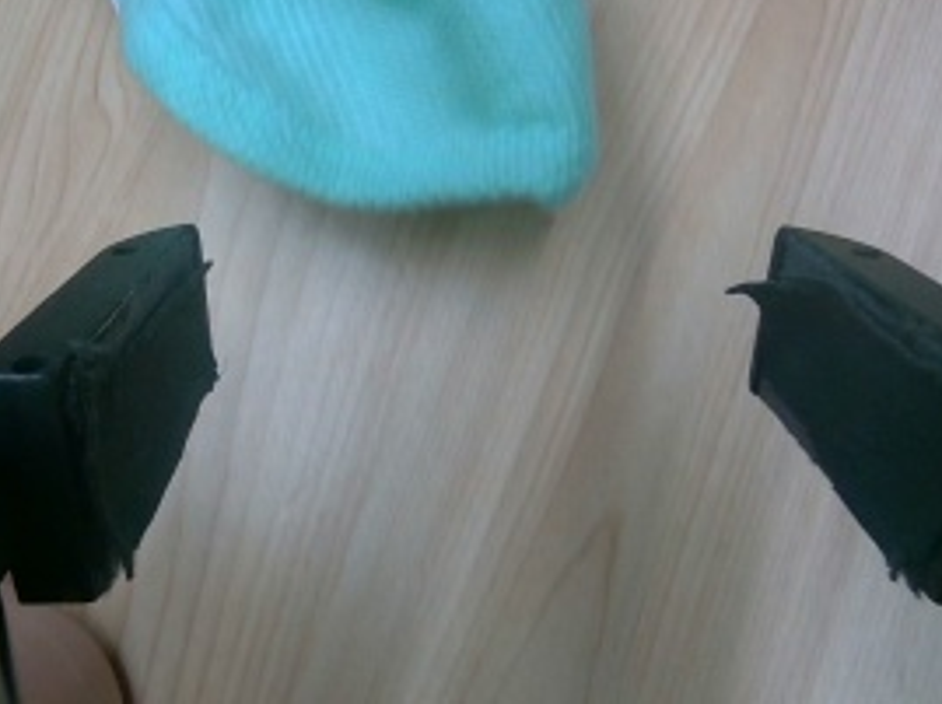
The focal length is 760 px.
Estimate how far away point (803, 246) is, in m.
0.093
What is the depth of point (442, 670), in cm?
15.4
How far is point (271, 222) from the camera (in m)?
0.181
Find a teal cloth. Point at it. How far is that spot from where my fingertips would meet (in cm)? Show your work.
Where the fingertips would meet: at (495, 297), depth ≈ 11.2 cm
Teal cloth: at (351, 12), depth ≈ 15.0 cm
Ahead = object depth − fingertip depth = 15.0 − 11.2 = 3.8 cm
Right of the fingertips ≈ -2.5 cm
Down from the fingertips ≈ -5.6 cm
Distance = √(ahead² + right² + down²) = √(3.8² + (-2.5)² + (-5.6)²) = 7.2 cm
